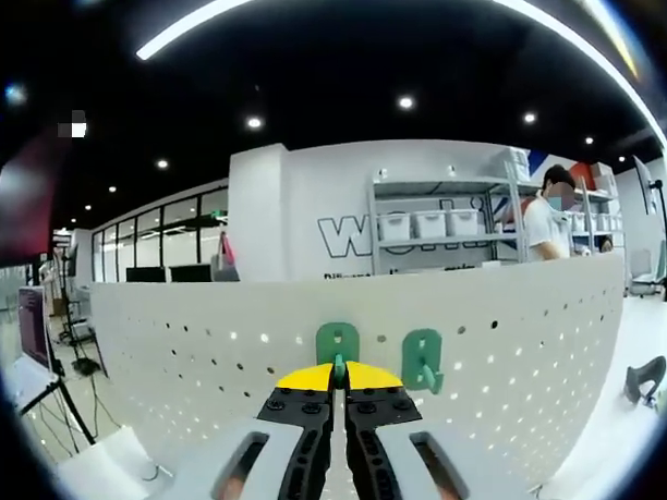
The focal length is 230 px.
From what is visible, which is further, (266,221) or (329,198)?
(329,198)

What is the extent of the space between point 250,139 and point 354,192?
1659mm

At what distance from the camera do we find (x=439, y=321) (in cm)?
12.4

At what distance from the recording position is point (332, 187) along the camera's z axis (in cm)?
265.3

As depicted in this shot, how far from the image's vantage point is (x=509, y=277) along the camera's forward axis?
0.385ft

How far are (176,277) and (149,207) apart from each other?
199.7 centimetres

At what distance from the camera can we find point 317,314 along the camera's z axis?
13.6cm

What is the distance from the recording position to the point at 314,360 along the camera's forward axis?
13.5 cm

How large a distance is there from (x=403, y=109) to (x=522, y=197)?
179.9 centimetres

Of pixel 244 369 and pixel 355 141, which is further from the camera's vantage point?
pixel 355 141

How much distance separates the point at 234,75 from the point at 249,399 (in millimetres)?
2620

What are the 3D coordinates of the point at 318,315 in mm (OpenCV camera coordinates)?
(-9, 40, 136)

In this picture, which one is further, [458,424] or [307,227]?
[307,227]

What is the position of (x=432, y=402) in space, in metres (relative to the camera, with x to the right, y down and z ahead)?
(0.067, 0.105, 0.122)

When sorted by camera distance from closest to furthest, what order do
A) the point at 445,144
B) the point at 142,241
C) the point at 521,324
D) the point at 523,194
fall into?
the point at 521,324 < the point at 523,194 < the point at 445,144 < the point at 142,241

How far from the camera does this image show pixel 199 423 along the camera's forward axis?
0.154 m

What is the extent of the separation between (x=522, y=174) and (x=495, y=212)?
63.6 cm

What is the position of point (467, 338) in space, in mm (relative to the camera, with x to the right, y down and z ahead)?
(85, 56, 121)

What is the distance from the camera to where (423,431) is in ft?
0.161

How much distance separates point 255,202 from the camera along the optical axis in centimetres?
248.4

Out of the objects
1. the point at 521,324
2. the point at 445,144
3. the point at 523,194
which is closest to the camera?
the point at 521,324

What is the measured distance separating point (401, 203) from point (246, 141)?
2.242 m

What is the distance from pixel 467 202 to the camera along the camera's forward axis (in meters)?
2.407
